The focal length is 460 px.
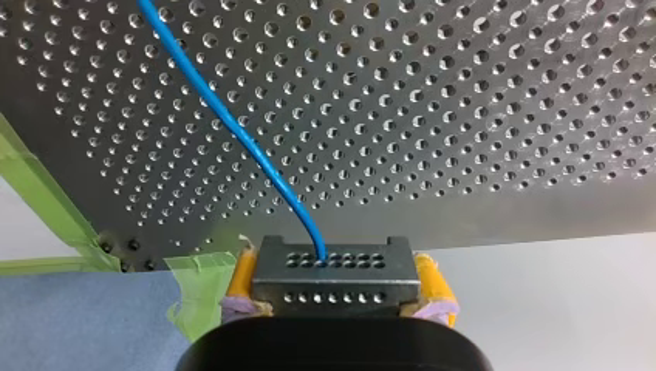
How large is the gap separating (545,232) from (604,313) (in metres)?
0.485

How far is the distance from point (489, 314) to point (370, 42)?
2.047 ft

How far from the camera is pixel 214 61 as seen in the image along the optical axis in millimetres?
298

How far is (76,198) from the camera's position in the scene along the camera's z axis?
0.400 m

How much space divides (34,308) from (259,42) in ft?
1.714

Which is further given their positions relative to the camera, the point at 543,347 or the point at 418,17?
the point at 543,347

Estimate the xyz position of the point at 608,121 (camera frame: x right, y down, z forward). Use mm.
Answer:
(184, -51, 309)

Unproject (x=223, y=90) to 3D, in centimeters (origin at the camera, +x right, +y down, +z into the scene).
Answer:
(-7.1, -7.2, 31.2)

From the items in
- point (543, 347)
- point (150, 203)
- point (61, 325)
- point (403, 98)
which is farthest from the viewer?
point (543, 347)

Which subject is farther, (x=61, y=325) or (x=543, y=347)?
(x=543, y=347)

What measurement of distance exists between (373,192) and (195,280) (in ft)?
0.701

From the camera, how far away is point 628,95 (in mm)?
292

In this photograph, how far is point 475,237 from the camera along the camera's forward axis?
1.298 ft

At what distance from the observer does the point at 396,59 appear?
0.289 m

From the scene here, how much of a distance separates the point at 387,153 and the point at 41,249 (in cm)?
36.3

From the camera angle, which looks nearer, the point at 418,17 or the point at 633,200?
the point at 418,17

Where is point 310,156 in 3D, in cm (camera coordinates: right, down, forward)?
(-1.5, -3.2, 35.2)

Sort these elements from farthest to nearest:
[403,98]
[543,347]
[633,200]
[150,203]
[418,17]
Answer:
[543,347], [150,203], [633,200], [403,98], [418,17]

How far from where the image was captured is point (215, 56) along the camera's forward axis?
29.5cm

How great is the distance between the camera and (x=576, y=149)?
32.5 centimetres

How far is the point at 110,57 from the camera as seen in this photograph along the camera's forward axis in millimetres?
301

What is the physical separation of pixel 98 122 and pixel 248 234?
149 mm

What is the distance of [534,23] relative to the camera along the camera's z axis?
266mm
